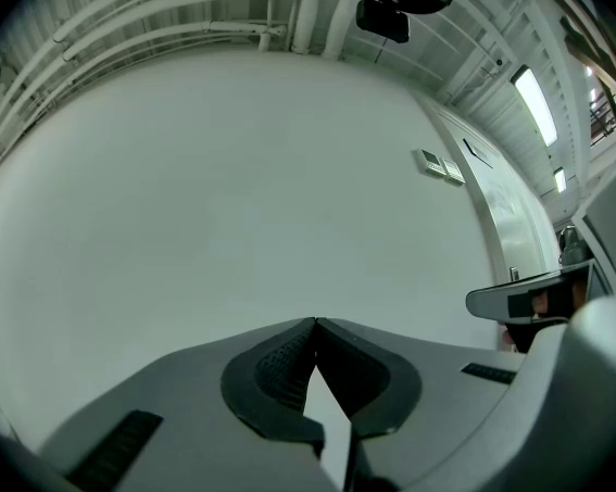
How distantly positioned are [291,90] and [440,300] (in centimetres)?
68.0

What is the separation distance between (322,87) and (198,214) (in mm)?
573

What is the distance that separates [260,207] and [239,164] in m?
0.104

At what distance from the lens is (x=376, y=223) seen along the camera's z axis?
286mm

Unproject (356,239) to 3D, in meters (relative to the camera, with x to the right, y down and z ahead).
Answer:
(0.082, -0.011, 0.269)

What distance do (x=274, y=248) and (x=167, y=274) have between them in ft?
0.548

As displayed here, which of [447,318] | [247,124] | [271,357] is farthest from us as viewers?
[247,124]

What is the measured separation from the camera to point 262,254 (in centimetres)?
23.4

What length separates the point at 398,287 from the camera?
25.8 cm

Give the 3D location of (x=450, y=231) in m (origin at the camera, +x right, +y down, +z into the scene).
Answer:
(0.354, -0.032, 0.329)

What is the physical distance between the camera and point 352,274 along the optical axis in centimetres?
25.0

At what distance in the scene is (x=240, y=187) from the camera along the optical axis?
259 millimetres

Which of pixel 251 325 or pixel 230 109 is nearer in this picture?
pixel 251 325

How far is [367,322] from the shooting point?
0.765 feet

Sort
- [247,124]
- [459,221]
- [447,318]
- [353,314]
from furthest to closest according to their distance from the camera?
[459,221]
[247,124]
[447,318]
[353,314]

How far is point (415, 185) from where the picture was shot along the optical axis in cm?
34.7

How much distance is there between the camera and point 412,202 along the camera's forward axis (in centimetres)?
32.5

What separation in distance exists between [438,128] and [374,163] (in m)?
0.590

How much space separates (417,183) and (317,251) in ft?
1.077

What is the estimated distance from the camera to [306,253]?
24.6 centimetres

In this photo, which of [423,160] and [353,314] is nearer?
[353,314]

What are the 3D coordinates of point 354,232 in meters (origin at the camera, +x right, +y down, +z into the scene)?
(0.079, -0.022, 0.272)
